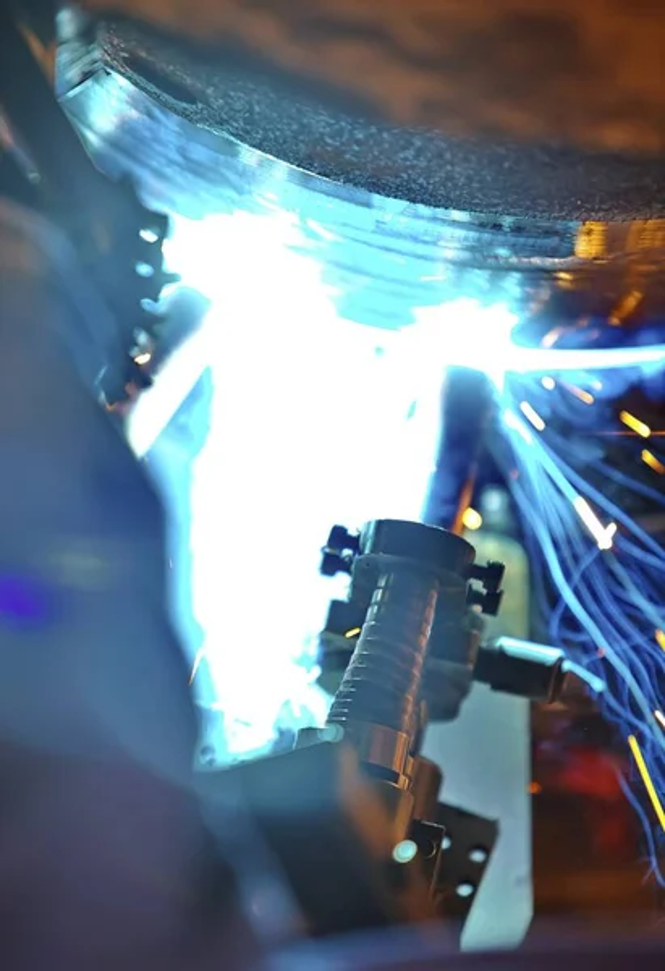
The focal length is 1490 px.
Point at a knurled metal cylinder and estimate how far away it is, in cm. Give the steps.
Position in the image: (390, 652)
Endpoints: (368, 722), (416, 568)
Size in pixels = √((416 − 368)² + (722 − 568)²) = 161 px
Real size ≈ 6.7 cm
Distance = focal length × real size / size in pixels = 1490 × 6.7 / 161 = 62.0 cm
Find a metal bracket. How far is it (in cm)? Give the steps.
Position in the image: (461, 860)
Endpoints: (452, 916), (470, 813)
Size in pixels = √((470 − 452)² + (916 − 813)²) = 105 px
Real size ≈ 4.9 cm
Distance = focal length × real size / size in pixels = 1490 × 4.9 / 105 = 69.5 cm
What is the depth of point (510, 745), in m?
0.761
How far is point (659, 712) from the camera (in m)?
0.785
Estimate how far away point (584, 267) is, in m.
0.743
